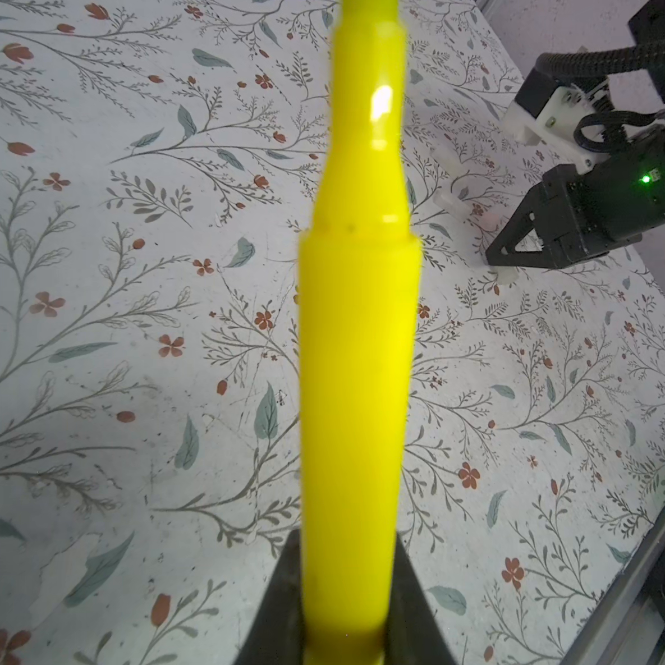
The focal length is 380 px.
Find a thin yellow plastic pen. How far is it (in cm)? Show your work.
Position in the image: (358, 349)
Endpoints: (299, 335), (414, 337)
Span in the image = √((414 − 299)² + (337 − 335)²) = 115 px
Real span ≈ 1.6 cm
Depth = focal length × real span / span in the image = 380 × 1.6 / 115 = 5.3 cm
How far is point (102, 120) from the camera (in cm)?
25.2
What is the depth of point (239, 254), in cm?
25.8
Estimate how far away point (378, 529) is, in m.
0.060
